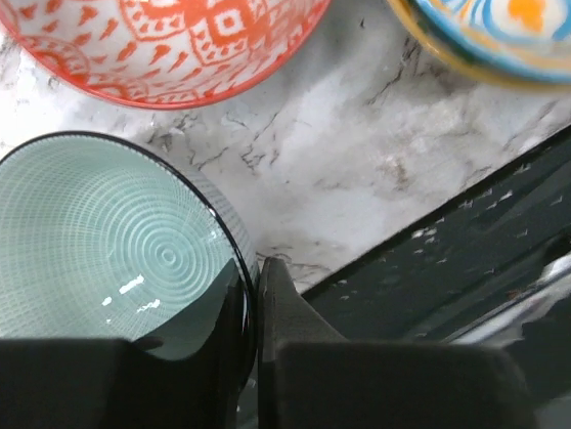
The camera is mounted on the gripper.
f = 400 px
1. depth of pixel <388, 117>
0.184 m
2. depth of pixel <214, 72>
0.148 m
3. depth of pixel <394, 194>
0.193 m
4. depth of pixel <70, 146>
0.133 m
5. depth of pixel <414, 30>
0.127 m
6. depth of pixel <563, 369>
0.215 m
